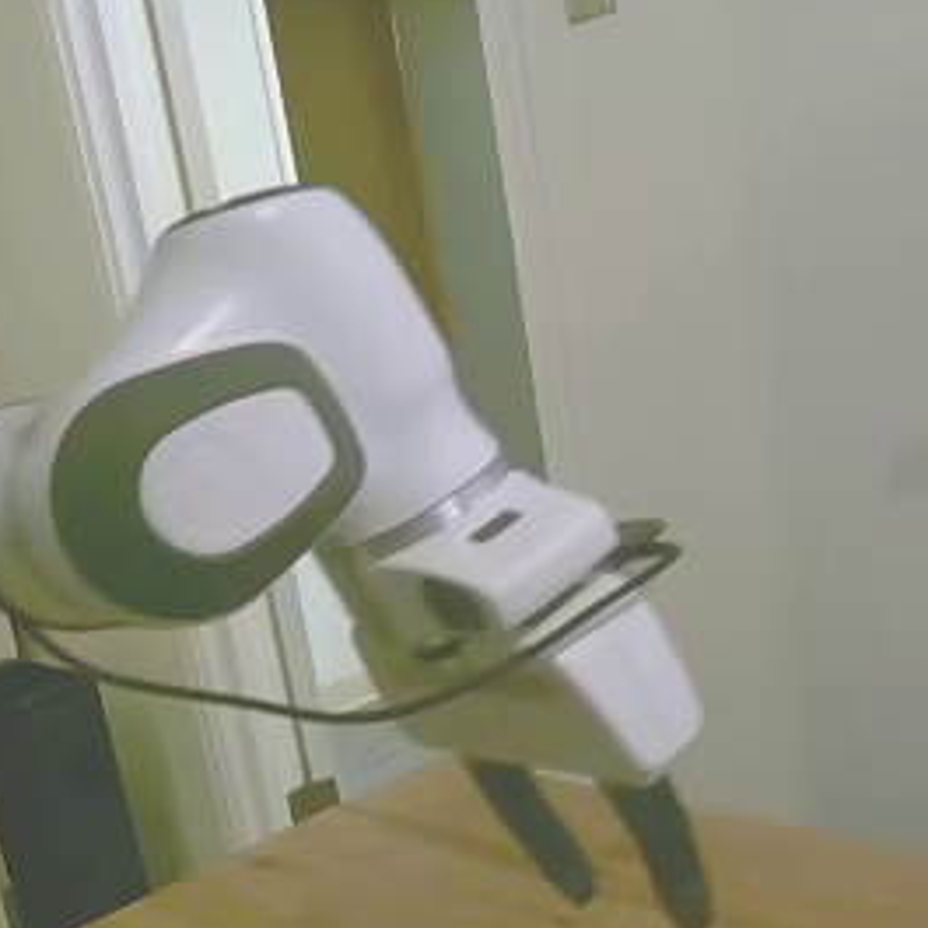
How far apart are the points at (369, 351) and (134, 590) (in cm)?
12.2
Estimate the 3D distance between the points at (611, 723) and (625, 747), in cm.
1.2
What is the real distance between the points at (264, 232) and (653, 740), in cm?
23.1
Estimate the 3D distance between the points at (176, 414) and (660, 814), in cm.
25.0
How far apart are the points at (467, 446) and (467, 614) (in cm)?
6.9
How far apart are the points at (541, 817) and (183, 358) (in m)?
0.283
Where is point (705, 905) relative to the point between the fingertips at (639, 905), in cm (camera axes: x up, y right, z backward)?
0.9, 2.9, 3.9
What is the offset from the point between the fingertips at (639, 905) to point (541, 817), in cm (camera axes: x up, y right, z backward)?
3.8, -4.7, -1.4
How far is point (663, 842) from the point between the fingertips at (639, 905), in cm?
7.5
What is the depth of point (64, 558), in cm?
45.9
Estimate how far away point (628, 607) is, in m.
0.516
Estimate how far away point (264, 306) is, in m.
0.487
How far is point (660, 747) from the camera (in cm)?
51.7
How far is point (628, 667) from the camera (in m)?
0.511
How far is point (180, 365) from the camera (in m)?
0.461
